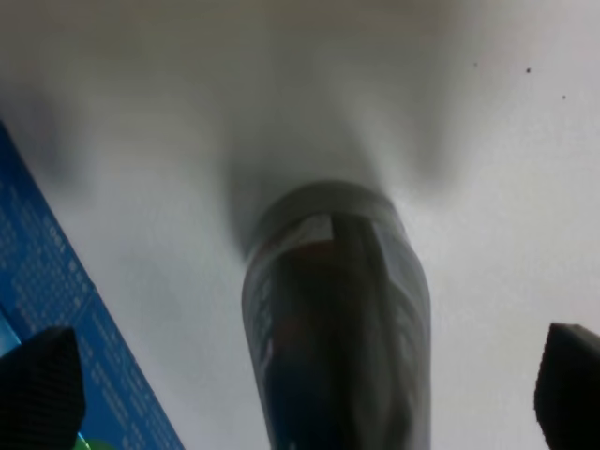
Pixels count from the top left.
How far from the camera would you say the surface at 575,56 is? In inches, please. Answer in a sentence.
The surface at 575,56 has a depth from the camera of 5.9 in.

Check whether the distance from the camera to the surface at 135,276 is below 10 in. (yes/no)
Yes

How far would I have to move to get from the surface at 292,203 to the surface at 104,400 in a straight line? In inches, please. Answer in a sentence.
Taking depth into account, the surface at 292,203 and the surface at 104,400 are 3.0 in apart.

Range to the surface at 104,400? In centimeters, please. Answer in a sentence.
Along the camera's viewing axis, the surface at 104,400 is 15.7 cm out.

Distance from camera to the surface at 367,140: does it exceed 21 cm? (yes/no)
No

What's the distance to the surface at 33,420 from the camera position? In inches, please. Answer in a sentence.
The surface at 33,420 lies at roughly 3.7 in from the camera.

